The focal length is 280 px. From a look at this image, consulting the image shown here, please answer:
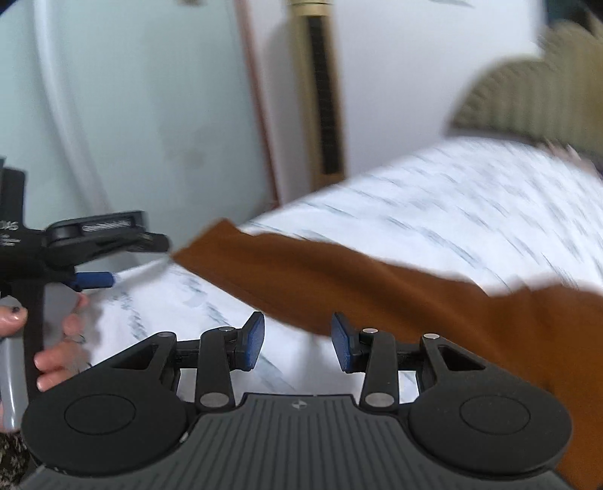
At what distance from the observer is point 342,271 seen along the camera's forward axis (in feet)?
0.77

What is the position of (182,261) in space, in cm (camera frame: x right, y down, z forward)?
(-12.5, 1.0, 28.6)

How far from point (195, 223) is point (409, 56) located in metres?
0.90

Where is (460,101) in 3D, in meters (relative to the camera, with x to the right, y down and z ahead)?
(0.582, -0.546, 0.793)

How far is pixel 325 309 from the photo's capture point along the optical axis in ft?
0.73

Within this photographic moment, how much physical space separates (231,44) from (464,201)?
0.92 m

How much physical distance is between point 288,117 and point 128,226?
98.4cm

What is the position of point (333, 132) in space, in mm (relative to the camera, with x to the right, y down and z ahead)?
(105, -368, 809)

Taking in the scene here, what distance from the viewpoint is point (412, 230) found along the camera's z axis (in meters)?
0.27

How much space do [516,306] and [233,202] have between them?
0.87 meters

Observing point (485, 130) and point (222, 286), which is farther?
point (485, 130)

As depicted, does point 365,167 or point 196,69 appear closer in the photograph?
point 196,69

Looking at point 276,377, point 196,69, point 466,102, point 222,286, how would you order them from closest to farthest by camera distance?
1. point 276,377
2. point 222,286
3. point 196,69
4. point 466,102

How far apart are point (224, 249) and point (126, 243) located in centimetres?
11.4

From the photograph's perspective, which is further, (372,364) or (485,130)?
(485,130)

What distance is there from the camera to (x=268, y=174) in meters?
1.16

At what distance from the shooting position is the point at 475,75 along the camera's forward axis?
709 millimetres

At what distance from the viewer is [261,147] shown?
108.3cm

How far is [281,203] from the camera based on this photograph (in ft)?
4.22

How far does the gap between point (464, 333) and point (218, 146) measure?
828 mm

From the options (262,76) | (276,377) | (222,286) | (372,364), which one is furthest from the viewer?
(262,76)

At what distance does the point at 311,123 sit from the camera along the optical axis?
31.65 inches

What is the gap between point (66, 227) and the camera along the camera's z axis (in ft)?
0.51
